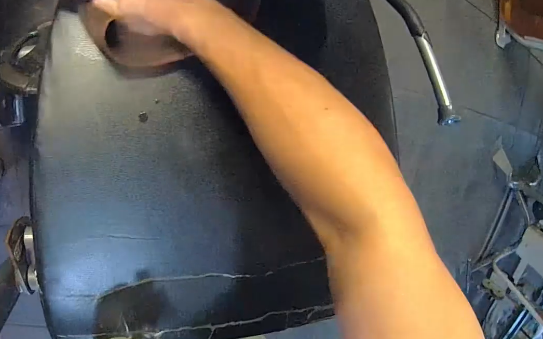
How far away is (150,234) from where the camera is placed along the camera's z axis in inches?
12.17

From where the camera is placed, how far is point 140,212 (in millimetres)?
304

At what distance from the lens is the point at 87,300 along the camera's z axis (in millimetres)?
287

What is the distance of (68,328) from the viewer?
0.284 metres

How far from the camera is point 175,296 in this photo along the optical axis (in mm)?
326

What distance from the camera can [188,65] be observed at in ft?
1.055

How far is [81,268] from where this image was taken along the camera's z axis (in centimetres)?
28.3

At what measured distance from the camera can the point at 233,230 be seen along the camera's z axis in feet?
1.142

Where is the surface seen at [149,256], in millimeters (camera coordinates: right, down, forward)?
(-128, 92, 310)

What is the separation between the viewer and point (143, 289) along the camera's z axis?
1.018 ft
